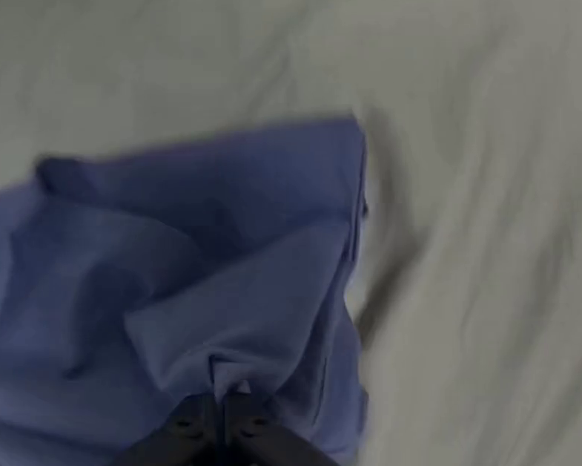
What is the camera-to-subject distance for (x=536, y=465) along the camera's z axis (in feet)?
0.532

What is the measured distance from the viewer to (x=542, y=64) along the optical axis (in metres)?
0.243

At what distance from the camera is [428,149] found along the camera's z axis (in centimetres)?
22.3

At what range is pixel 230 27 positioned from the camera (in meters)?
0.264

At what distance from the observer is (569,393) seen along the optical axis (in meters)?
0.173

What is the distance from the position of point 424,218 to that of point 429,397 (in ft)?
0.283

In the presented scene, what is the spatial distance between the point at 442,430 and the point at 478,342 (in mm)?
44

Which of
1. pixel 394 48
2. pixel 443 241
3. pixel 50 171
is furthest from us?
pixel 394 48

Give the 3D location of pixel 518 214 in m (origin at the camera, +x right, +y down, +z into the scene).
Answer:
(0.123, -0.009, 0.207)

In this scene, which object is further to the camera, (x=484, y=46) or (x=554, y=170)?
(x=484, y=46)

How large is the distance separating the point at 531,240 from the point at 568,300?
37 millimetres

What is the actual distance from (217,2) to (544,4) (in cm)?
25.7

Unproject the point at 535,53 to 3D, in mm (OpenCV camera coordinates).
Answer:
(174, -120, 247)

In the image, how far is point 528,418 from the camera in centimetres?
17.1

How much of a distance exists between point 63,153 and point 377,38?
21.6cm

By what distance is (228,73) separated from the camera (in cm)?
24.8

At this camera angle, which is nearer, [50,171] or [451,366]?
[451,366]

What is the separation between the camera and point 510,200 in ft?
0.689

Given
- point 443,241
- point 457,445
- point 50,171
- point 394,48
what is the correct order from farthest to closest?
1. point 394,48
2. point 50,171
3. point 443,241
4. point 457,445

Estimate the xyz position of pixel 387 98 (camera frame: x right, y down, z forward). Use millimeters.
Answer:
(58, -77, 236)

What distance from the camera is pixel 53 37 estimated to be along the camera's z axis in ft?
0.915

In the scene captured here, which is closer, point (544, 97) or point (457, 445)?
point (457, 445)
